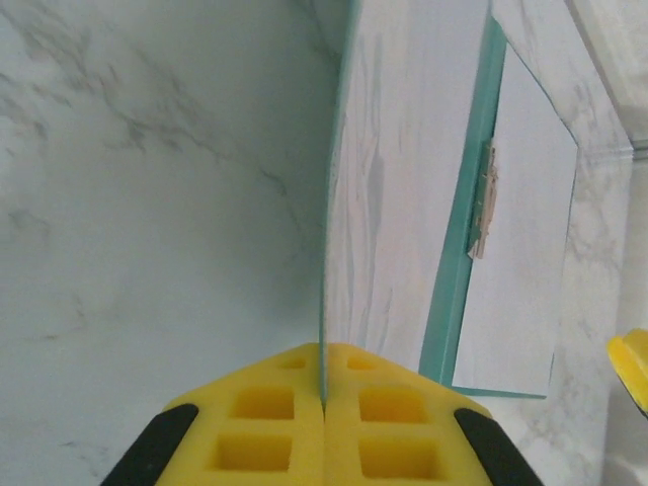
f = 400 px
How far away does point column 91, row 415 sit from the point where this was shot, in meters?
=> 0.138
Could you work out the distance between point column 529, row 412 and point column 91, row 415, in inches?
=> 16.1
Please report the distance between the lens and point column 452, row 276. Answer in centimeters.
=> 29.3
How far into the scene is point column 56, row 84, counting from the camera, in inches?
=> 5.1
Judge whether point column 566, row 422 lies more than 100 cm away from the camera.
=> No
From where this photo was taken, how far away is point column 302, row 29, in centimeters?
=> 19.7
